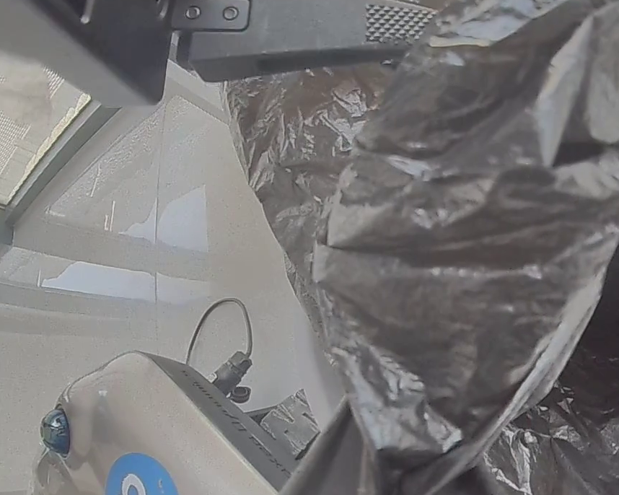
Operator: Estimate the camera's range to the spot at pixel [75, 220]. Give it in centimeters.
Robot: About 104.4 centimeters
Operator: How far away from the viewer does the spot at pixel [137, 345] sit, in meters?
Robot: About 0.747 meters
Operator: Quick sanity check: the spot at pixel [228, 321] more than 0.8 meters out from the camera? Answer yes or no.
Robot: No
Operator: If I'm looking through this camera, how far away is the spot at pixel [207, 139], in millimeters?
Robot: About 716 millimeters
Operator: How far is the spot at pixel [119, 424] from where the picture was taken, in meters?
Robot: About 0.290 meters
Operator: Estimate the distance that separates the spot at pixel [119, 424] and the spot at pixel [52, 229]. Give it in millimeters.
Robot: About 1128 millimeters
